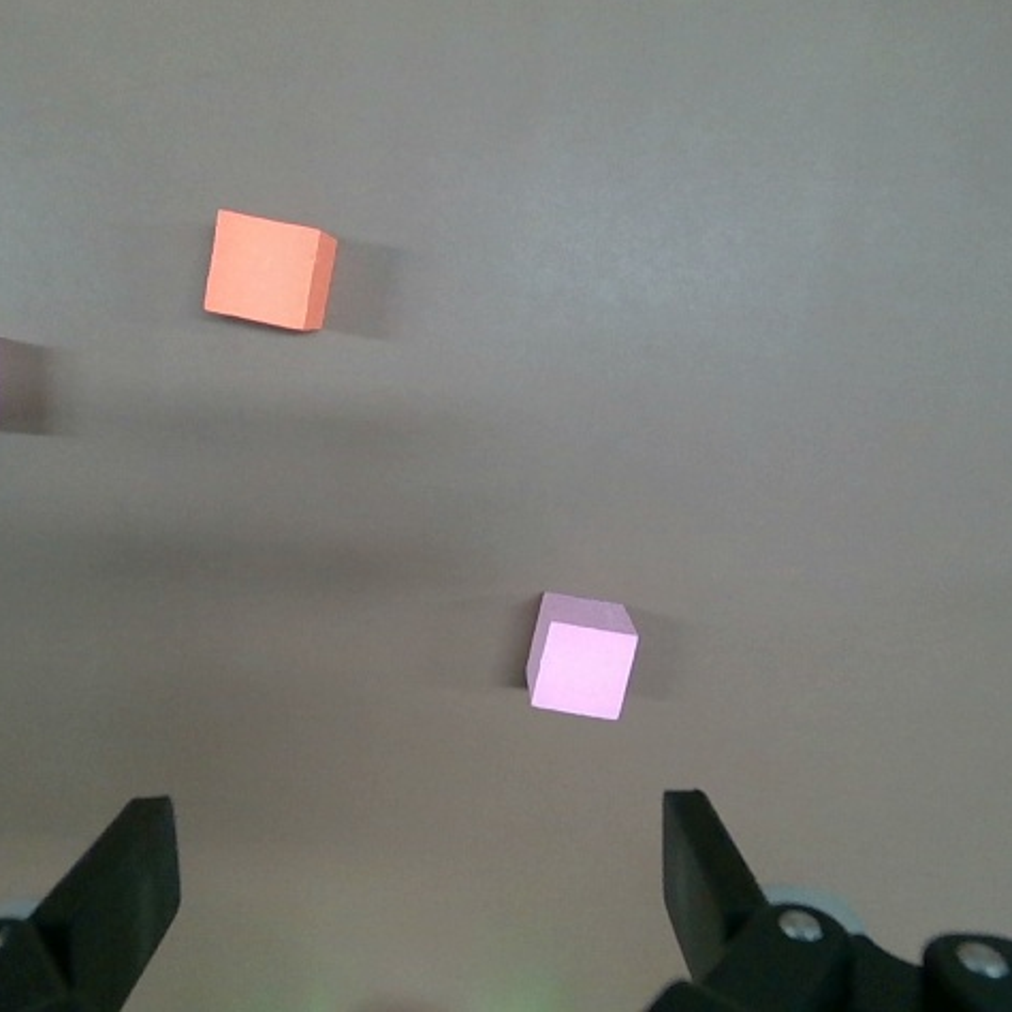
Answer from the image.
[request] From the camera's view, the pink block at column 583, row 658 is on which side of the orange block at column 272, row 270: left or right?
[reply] right
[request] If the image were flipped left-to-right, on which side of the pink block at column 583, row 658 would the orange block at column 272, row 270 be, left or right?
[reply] right
